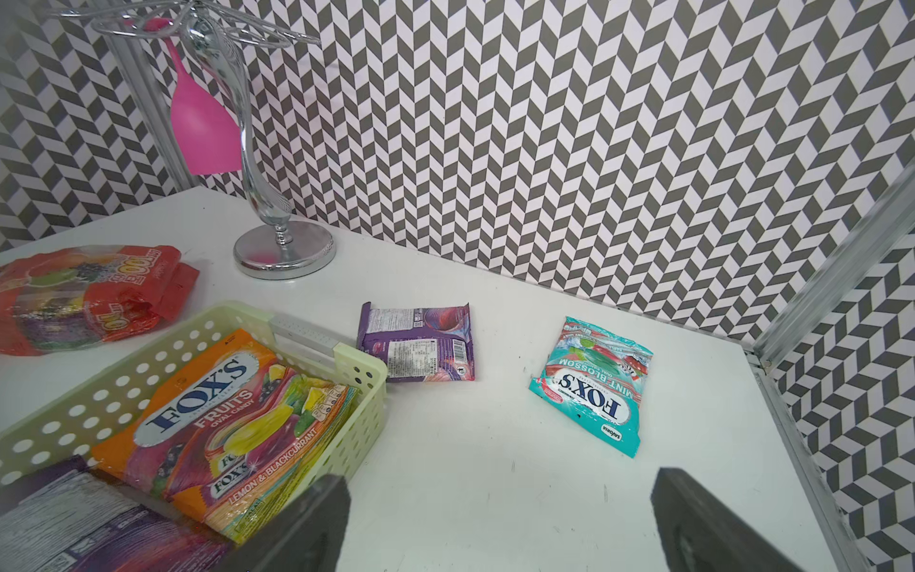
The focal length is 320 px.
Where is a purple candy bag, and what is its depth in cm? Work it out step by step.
Position in the image: (421, 340)
Edges: (357, 341), (472, 344)
Size in pixels = √((472 - 357)² + (344 - 341)²) = 115 px
Actual size ≈ 15.3 cm
Distance from the camera = focal length · actual size / size in pixels = 320 · 15.3 / 115 = 42.6 cm
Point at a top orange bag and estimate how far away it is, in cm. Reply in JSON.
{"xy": [122, 282], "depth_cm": 39.3}
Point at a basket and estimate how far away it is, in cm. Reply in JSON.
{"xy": [106, 413], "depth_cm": 29.0}
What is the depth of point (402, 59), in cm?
46.9
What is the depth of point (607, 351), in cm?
45.4
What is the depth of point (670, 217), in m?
0.497
